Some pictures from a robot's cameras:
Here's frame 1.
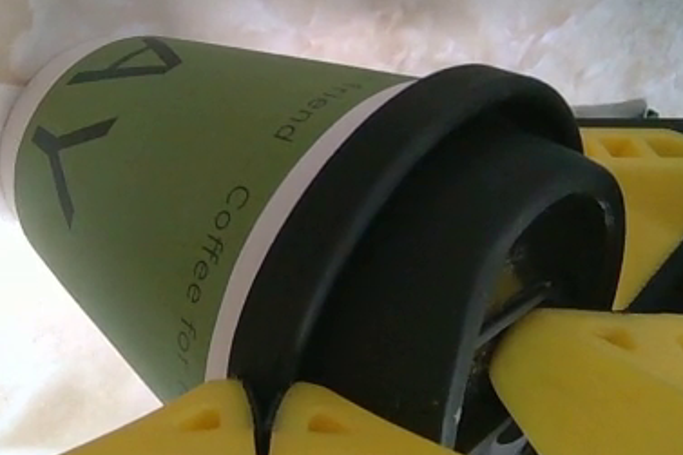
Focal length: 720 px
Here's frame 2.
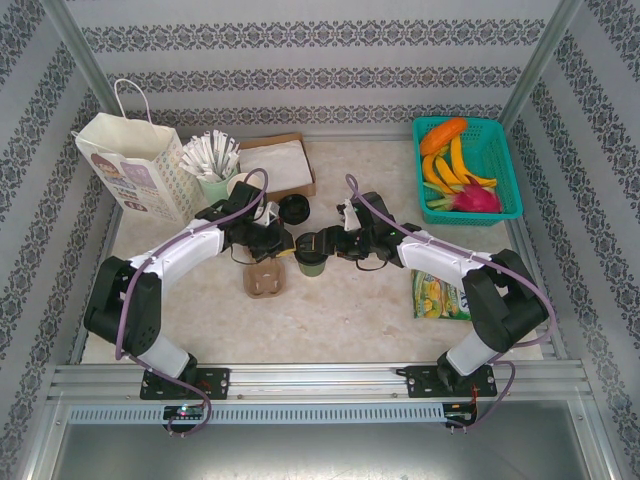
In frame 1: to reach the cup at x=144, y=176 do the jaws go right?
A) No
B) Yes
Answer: A) No
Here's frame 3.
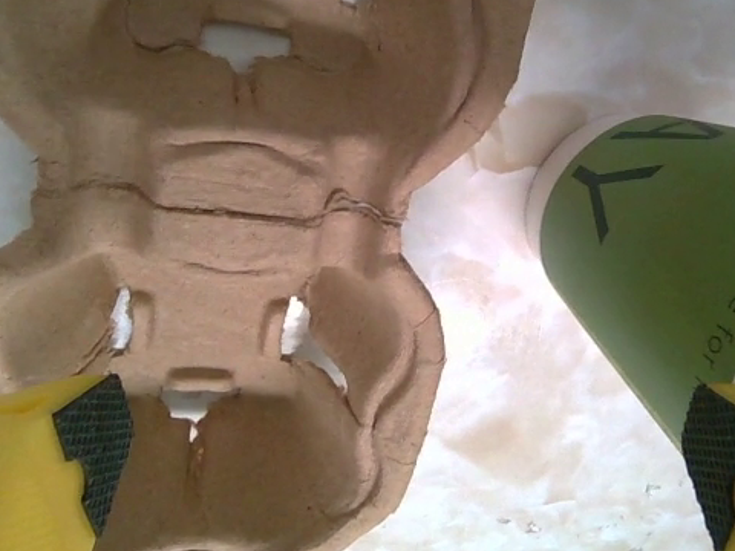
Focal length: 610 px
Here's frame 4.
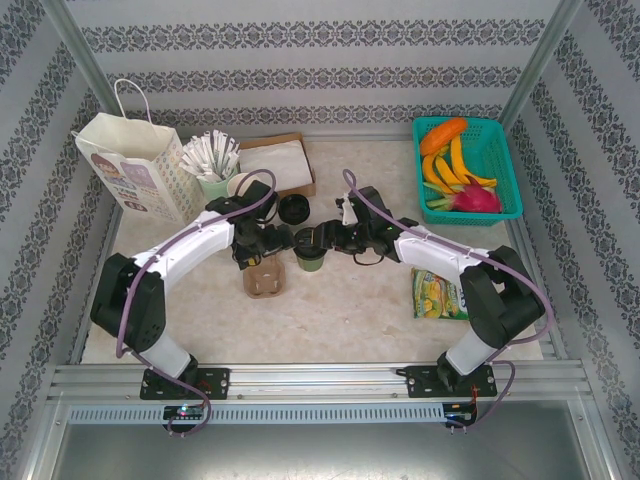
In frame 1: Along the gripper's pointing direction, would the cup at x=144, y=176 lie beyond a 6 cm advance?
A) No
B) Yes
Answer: A) No
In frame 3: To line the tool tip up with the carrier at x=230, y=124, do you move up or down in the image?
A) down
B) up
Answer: B) up
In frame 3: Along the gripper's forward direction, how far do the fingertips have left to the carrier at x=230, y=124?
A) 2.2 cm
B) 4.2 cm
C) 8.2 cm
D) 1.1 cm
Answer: B) 4.2 cm
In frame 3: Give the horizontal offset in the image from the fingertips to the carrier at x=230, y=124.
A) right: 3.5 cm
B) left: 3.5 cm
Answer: B) left: 3.5 cm
